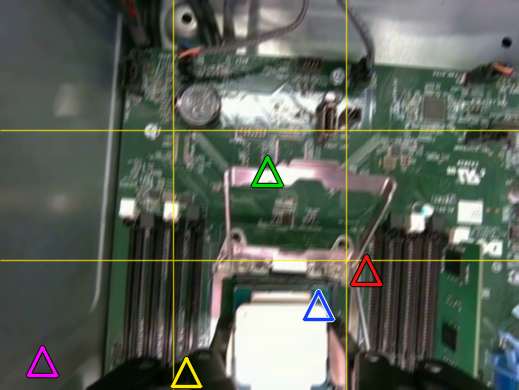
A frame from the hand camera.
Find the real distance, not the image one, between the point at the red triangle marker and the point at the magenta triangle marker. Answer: 5.7 inches.
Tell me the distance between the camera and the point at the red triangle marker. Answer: 6.5 inches.
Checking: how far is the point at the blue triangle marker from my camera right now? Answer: 5.9 inches.
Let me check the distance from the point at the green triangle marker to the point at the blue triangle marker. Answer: 2.9 inches.
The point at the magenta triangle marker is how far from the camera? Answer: 4.7 inches.
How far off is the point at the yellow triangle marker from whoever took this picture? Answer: 4.1 inches.
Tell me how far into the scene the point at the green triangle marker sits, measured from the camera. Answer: 4.4 inches.
